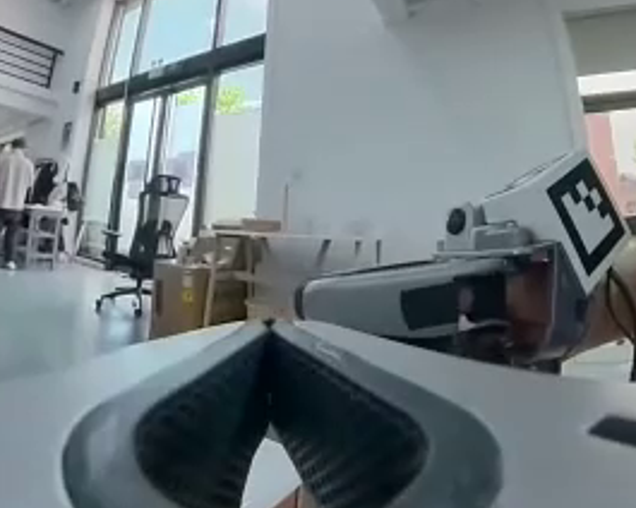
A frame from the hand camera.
Input: From the camera's viewpoint, is point (x=522, y=348) closer in than point (x=519, y=1)? Return JSON.
Output: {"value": true}
Input: Point (x=94, y=209) is less than 7 m from camera, true? Return JSON.
Output: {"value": true}
Input: How do point (x=32, y=348) and point (x=356, y=173) compare, which is closer to the camera? Return JSON.
Output: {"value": "point (x=32, y=348)"}
Input: How far into the scene is point (x=164, y=283), counting from the camera, in meters? A rough figure will do. Return JSON.
Output: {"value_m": 2.5}
Input: Distance, point (x=32, y=348) to point (x=94, y=209), in meters? A rough figure will do. Return JSON.
Output: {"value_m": 3.4}
Input: What's the z-distance of point (x=464, y=348) from the camera, in meters? A rough figure will do. Return JSON.
Output: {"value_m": 0.2}
